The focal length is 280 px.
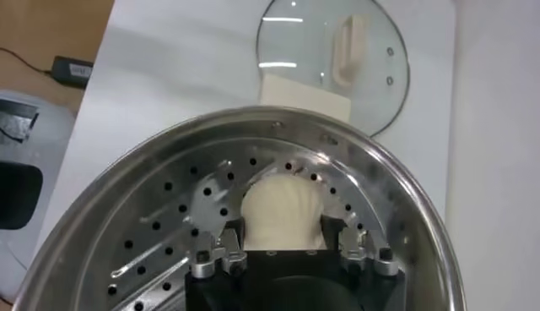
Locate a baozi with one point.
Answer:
(284, 211)

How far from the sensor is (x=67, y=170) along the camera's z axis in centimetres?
35.7

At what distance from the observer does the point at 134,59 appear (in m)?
0.405

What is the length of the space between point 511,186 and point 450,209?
100mm

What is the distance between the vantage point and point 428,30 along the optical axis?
0.528m

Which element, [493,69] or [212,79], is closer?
[212,79]

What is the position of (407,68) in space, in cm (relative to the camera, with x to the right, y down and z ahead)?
(24.3, -16.4, 49.6)

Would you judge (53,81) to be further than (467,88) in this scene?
Yes

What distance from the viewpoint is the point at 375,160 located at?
0.809 feet

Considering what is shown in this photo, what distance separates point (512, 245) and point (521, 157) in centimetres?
12.8

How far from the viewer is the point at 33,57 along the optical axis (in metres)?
1.005

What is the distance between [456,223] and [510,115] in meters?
0.192

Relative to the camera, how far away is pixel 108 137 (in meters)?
0.376

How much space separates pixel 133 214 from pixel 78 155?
203 millimetres

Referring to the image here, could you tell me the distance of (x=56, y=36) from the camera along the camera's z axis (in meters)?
1.034

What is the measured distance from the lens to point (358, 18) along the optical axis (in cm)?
42.2

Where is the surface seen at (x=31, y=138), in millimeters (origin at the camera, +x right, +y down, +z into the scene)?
(-680, -63, 778)

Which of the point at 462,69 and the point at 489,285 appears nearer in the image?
the point at 489,285
